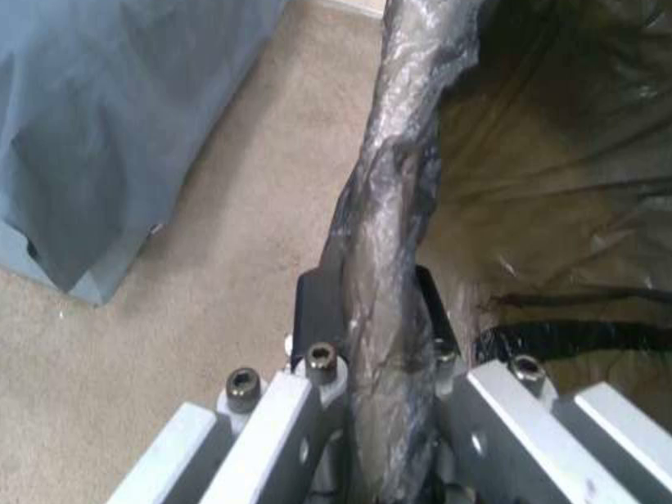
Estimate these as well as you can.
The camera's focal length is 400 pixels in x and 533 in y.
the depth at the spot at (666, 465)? Approximately 2.8 inches.
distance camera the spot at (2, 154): Approximately 10.2 inches.
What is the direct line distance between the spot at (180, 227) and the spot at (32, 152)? Approximately 12.0 inches.
